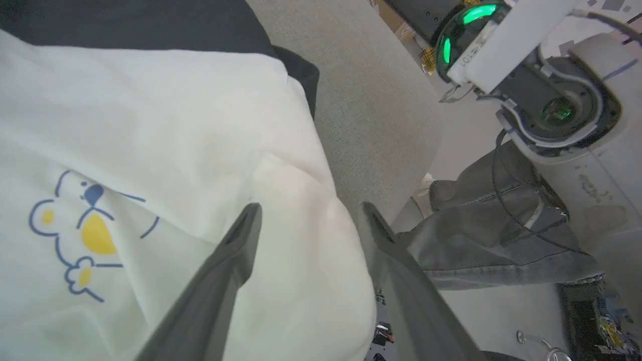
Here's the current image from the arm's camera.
The depth of the surface at (80, 25) is 0.15 metres.
The estimated distance from the surface at (107, 249) to the surface at (126, 123) is 0.07 metres.
From the viewpoint of this photo, the surface at (126, 123) is 0.15 metres away.
As for the surface at (300, 139) and the surface at (138, 237), the farther away is the surface at (300, 139).
From the surface at (300, 139) to the surface at (80, 25) it is 0.16 metres.
The surface at (107, 249) is at a depth of 0.13 metres.
The surface at (244, 117) sits 0.18 metres from the camera.
The camera is separated from the surface at (210, 205) by 0.15 metres.
